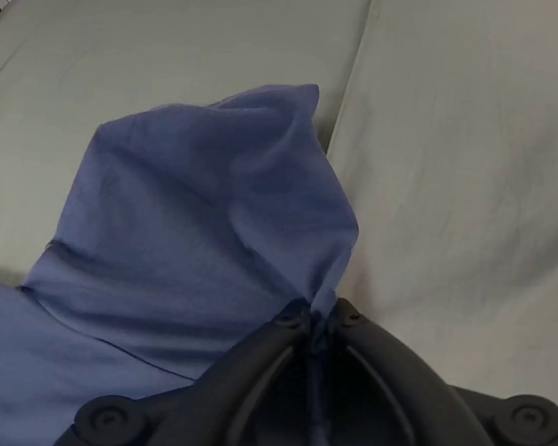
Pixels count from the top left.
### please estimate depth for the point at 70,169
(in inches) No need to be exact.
7

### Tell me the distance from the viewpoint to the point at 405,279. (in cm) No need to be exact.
12

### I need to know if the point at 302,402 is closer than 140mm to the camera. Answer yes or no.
Yes.

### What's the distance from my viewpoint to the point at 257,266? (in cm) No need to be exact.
13

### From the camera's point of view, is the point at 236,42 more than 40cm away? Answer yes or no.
No.

